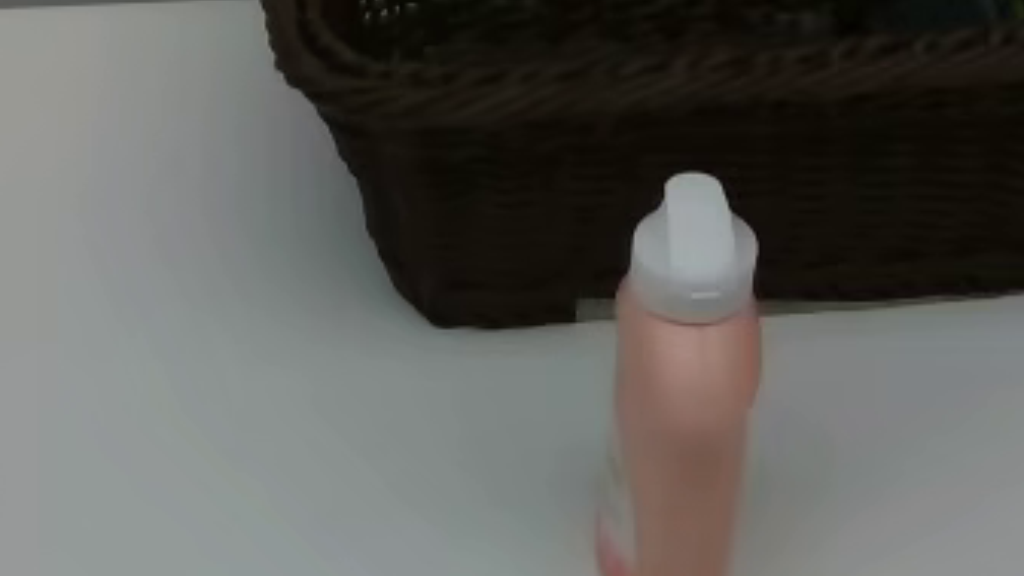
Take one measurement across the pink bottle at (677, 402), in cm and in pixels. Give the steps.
Physical size ≈ 3.1 cm
Endpoints: (618, 398), (751, 409)
Size in pixels = √((751 - 618)² + (409 - 398)²) = 133 px
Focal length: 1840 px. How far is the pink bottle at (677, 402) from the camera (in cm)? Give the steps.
Depth = focal length · physical size / size in pixels = 1840 · 3.1 / 133 = 42.9 cm
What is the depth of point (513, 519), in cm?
49.8
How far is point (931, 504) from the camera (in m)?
0.502
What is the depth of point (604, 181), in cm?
49.2
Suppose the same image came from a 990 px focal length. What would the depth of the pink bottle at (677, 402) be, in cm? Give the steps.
Depth = focal length · physical size / size in pixels = 990 · 3.1 / 133 = 23.1 cm
